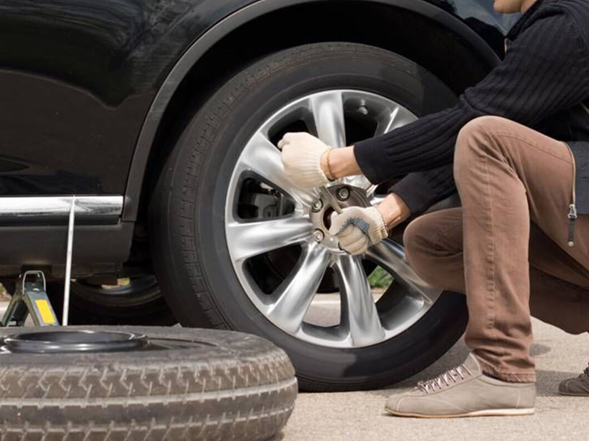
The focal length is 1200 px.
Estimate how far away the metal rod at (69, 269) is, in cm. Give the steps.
Edge pixels: (72, 197), (65, 326)
Actual size ≈ 32.0 cm
Size in the image = √((72 - 65)² + (326 - 197)²) = 129 px
Depth = focal length · actual size / size in the image = 1200 · 32.0 / 129 = 297.7 cm
